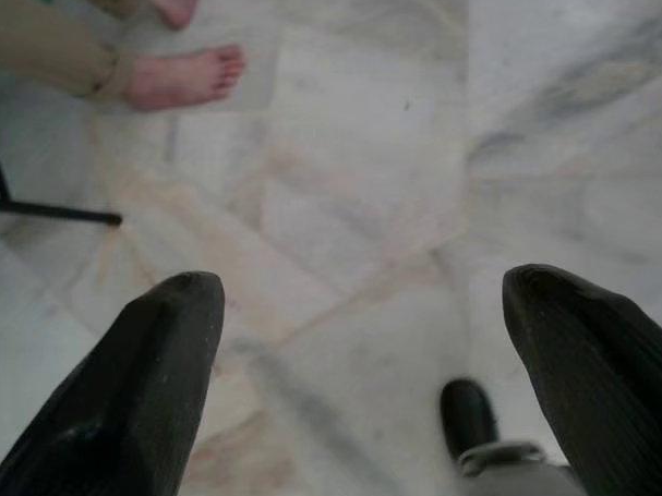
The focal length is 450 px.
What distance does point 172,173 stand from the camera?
0.807m

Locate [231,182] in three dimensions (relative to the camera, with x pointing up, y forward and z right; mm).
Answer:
(115, 775, -174)

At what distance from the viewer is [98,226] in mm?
819

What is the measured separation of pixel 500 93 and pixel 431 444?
53.4cm

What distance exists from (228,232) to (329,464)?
15.58 inches

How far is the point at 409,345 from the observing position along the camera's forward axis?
63.3 cm

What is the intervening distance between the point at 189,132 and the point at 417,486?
2.269 feet

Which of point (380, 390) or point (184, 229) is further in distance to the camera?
point (184, 229)

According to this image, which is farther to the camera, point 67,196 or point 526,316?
point 67,196

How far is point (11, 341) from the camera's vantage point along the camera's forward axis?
2.670 ft

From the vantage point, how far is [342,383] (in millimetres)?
636

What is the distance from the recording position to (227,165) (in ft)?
2.576

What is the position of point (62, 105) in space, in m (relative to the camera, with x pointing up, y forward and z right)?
(0.284, 0.877, -0.533)

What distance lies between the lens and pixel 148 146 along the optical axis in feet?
2.711

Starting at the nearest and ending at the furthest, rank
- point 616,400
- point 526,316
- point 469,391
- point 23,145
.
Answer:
point 616,400
point 526,316
point 469,391
point 23,145

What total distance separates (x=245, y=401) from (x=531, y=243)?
1.565ft

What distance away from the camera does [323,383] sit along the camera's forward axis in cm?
64.2

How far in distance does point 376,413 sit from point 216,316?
22.40 inches

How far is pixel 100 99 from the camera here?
753mm

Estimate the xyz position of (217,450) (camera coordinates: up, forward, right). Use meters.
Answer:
(-0.299, 0.651, -0.167)

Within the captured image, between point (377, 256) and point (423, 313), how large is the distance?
0.108 m

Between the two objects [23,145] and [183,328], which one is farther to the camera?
[23,145]

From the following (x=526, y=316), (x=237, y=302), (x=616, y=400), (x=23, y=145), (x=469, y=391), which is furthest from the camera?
(x=23, y=145)
